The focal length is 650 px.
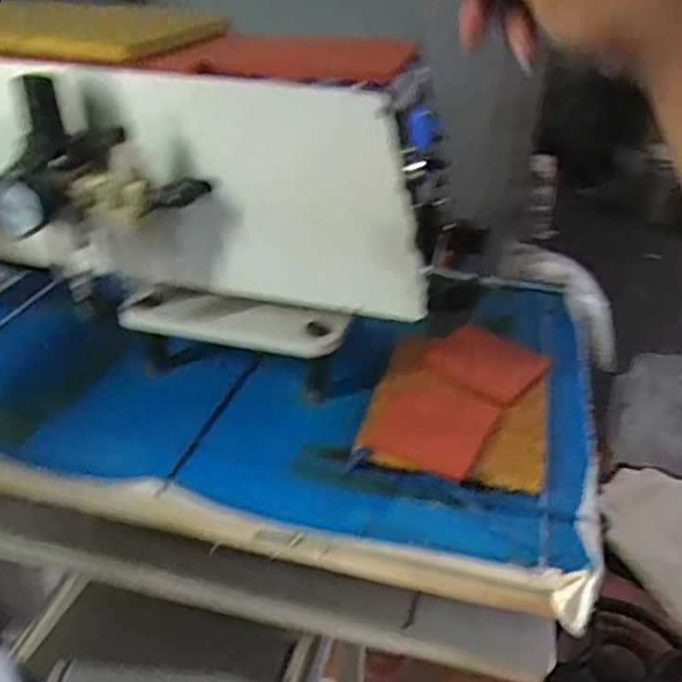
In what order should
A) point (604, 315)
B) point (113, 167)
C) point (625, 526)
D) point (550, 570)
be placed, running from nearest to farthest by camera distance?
point (550, 570)
point (113, 167)
point (625, 526)
point (604, 315)

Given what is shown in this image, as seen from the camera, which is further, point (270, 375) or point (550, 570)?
point (270, 375)

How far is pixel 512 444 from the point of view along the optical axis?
49.7 cm

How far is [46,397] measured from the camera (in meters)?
0.571

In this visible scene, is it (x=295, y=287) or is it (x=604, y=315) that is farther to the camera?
(x=604, y=315)

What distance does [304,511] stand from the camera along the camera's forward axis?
460mm

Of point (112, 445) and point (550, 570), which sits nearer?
point (550, 570)

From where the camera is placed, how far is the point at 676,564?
1.120 m

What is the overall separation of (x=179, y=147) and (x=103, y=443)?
277mm

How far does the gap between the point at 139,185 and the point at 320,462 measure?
0.236 meters

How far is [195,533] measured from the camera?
1.586ft

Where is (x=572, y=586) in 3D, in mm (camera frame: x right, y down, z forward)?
(146, 155, 408)

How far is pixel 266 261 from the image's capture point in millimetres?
490

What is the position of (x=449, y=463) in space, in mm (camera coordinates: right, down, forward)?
(80, 91, 479)

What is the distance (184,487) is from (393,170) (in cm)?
26.8

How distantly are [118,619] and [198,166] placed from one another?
0.488 meters

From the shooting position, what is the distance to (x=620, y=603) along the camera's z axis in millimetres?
1574

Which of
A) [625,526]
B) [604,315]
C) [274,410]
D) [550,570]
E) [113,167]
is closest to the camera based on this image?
[550,570]

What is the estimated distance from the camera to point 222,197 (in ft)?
1.537

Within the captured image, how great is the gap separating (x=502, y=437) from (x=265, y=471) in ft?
0.606

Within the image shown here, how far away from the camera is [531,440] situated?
1.633ft

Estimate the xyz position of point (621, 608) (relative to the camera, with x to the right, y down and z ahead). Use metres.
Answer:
(0.679, 0.648, 1.567)

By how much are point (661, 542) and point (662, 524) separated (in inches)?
1.88
